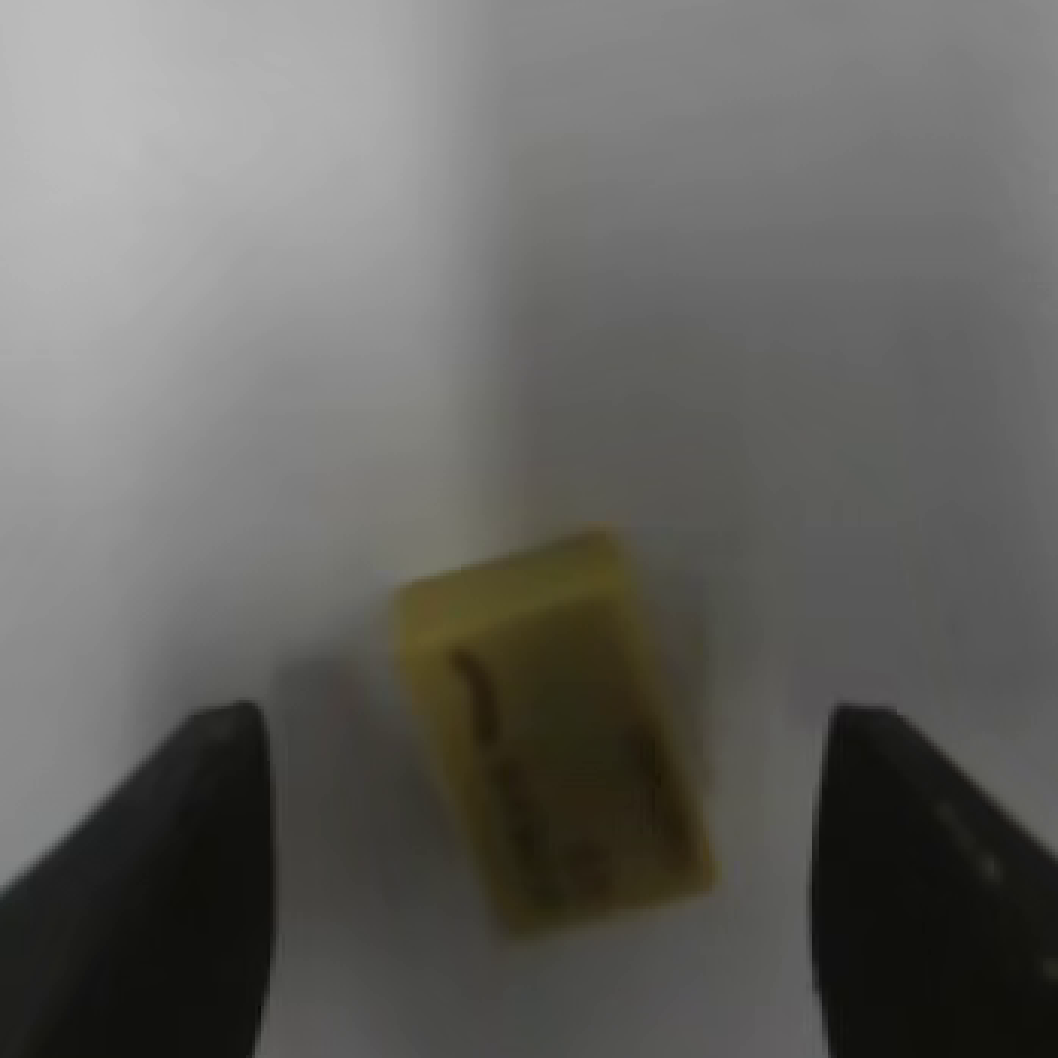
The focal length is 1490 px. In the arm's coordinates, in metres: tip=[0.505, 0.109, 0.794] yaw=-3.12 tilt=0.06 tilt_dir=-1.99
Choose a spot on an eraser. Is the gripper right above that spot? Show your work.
Eraser: pixel (553, 735)
Spot straight below the gripper: (538, 791)
Error right in the picture ≈ 0.001 m
Error up in the picture ≈ 0.006 m
Picture right, in the arm's axes = (cos(yaw), sin(yaw)) = (cos(-3.12), sin(-3.12)) = (-1.000, -0.022)
Picture up, in the arm's axes = (-sin(yaw), cos(yaw)) = (0.022, -1.000)
Move = error right · picture right + error up · picture up = 0.001 · (-1.000, -0.022) + 0.006 · (0.022, -1.000) = (-0.001, -0.006) m
Goal = tip + move = (0.505, 0.109) + (-0.001, -0.006) = (0.504, 0.103) m
Distance to move = √((-0.001)² + (-0.006)²) = 0.006 m
Lined up (within 0.02 m)? 0.006 < 0.02, so yes
